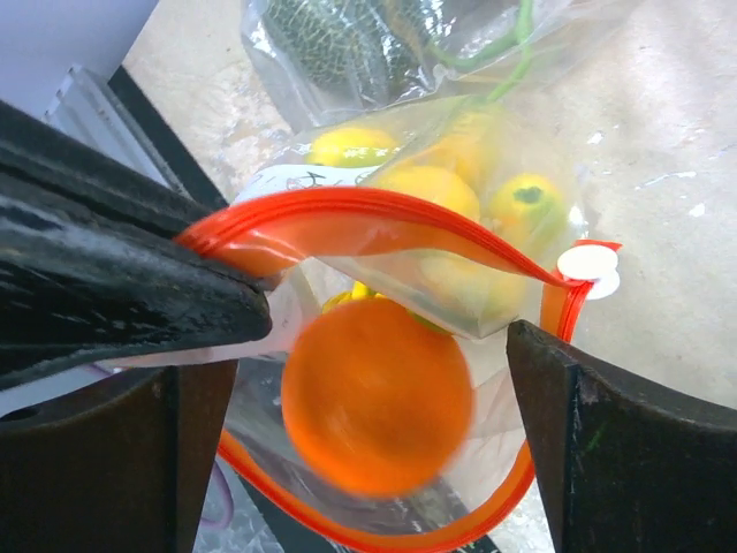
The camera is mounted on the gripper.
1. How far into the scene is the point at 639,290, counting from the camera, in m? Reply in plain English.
0.265 meters or so.
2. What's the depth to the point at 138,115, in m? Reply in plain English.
I'd say 0.456 meters.
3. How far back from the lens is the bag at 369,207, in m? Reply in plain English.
0.073 meters, roughly.
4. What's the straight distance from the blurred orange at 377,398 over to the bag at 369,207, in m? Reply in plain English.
Just about 0.084 meters.
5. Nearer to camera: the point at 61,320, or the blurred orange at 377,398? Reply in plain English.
The point at 61,320 sits closer.
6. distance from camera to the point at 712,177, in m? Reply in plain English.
The camera is 0.252 meters from the point at 712,177.
